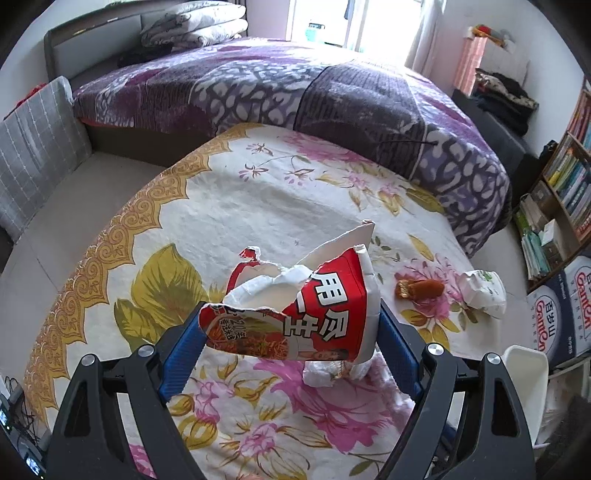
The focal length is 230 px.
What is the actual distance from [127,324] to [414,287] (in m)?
0.328

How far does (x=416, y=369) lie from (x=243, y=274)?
3.55 inches

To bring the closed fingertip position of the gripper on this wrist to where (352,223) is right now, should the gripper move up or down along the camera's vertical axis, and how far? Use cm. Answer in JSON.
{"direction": "up", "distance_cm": 6.2}

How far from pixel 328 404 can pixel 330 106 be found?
18.69 inches

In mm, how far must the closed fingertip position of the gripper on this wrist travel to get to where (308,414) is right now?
129

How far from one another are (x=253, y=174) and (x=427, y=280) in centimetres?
27.6

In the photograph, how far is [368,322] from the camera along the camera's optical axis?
9.4cm

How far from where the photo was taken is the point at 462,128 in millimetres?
415

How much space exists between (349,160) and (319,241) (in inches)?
7.62

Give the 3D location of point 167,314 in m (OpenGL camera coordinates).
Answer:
(-0.129, -0.073, -0.204)

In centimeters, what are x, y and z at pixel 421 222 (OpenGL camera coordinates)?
(20.4, 3.5, -31.4)

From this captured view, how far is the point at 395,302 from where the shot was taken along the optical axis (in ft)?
0.783

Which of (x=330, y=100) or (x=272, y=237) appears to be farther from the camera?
(x=330, y=100)

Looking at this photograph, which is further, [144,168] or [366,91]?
[144,168]

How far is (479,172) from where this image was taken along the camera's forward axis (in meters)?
0.345

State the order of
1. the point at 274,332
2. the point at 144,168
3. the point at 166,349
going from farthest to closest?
the point at 144,168, the point at 274,332, the point at 166,349

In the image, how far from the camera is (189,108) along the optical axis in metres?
0.462

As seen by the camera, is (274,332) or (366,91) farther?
(366,91)

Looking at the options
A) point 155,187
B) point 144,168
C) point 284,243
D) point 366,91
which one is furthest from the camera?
point 144,168

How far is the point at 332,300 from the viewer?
3.61 inches

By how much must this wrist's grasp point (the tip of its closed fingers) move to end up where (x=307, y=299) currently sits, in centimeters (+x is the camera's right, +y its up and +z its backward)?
(0.7, 1.2, 3.9)

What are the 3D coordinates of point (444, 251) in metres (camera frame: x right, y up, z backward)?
(0.235, -0.010, -0.291)

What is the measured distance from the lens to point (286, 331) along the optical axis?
9.3 centimetres

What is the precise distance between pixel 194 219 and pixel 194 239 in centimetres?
3.2

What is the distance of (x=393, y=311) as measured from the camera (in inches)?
9.14

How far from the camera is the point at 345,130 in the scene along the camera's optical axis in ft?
1.308

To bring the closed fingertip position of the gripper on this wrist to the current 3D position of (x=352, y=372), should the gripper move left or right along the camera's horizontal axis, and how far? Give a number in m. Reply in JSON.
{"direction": "right", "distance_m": 0.053}
